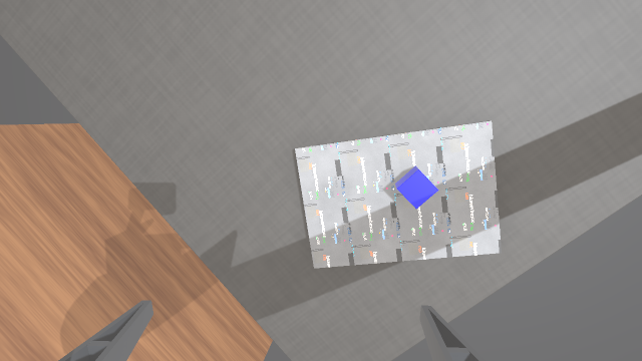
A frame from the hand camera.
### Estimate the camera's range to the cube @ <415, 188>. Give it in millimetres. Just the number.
371

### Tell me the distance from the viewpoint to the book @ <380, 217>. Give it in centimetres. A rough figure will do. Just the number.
41

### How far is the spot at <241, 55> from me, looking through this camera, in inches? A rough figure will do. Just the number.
16

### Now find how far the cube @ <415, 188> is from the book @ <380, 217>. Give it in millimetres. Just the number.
61

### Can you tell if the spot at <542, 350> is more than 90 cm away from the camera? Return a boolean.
True

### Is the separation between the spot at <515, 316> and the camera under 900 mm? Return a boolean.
False

